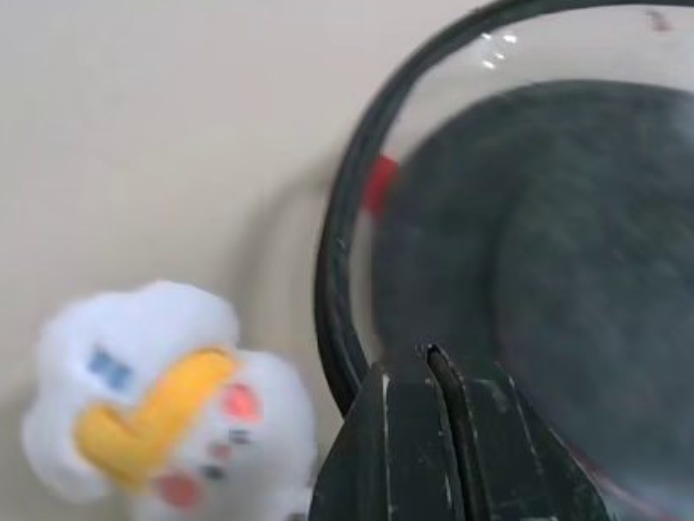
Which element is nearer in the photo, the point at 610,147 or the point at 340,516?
the point at 340,516

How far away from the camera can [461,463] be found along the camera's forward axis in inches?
2.66

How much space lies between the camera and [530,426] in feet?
0.24

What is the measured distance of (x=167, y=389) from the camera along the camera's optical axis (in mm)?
135

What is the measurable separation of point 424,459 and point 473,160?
14.8cm

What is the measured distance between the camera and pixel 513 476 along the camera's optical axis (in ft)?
0.21

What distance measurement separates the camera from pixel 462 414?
0.07 m

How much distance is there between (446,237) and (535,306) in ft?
0.11

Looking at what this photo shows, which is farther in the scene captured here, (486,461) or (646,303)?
(646,303)

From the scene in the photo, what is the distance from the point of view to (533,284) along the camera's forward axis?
0.18 meters

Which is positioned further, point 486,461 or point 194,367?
point 194,367

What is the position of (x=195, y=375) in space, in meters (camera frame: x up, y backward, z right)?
(-0.024, -0.137, -0.031)

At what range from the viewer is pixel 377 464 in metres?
0.07

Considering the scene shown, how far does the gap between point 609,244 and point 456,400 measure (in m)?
0.12

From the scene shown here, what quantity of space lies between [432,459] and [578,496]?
0.050 ft

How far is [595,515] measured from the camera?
6.3cm

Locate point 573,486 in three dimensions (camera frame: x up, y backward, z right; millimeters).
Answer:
(-23, -65, 23)

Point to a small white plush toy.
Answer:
(163, 417)
